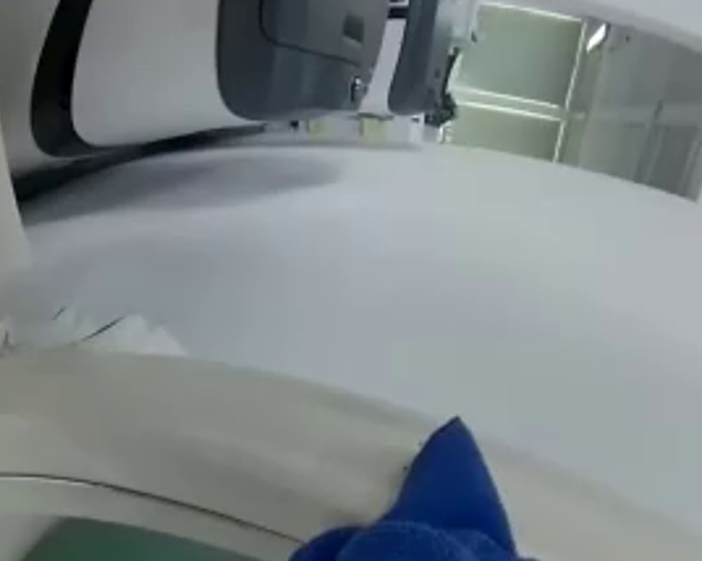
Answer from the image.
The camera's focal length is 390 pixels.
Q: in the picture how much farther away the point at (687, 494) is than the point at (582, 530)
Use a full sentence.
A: The depth of the point at (687, 494) minus the depth of the point at (582, 530) comes out to 37 millimetres.
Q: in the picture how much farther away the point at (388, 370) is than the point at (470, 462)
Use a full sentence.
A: The depth of the point at (388, 370) minus the depth of the point at (470, 462) comes out to 112 millimetres.
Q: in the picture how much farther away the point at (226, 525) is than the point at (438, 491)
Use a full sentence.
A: The depth of the point at (226, 525) minus the depth of the point at (438, 491) comes out to 30 millimetres.
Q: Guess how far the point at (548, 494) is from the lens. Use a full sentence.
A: The point at (548, 494) lies at roughly 92 millimetres from the camera.
